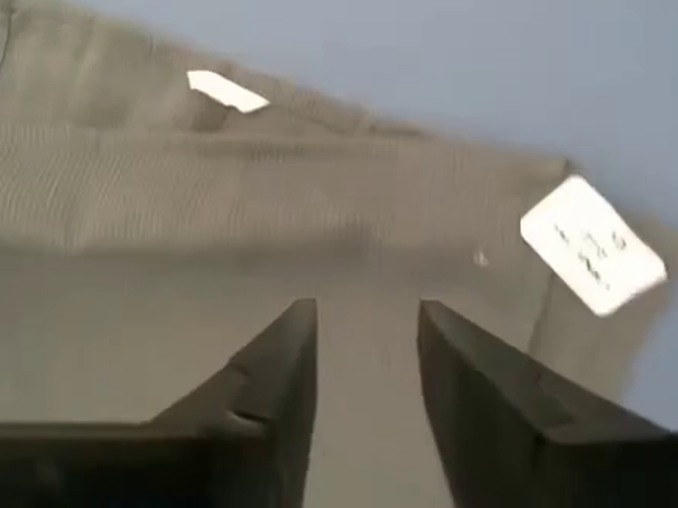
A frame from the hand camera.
Is the gap between the fingertips and the small white tag located at x=575, y=229 smaller than 60 mm? Reply YES or NO.

NO

